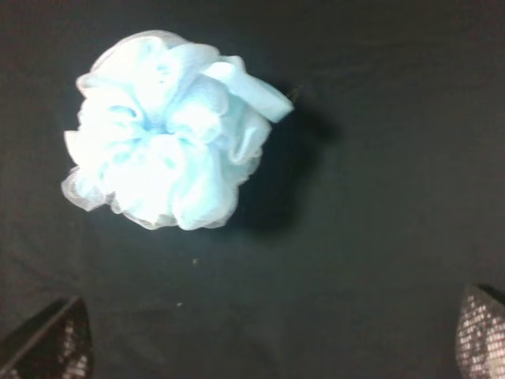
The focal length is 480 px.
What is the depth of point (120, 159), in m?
0.325
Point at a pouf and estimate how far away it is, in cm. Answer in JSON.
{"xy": [170, 130], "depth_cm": 32.2}
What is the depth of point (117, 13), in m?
0.438
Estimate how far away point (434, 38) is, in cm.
41.8
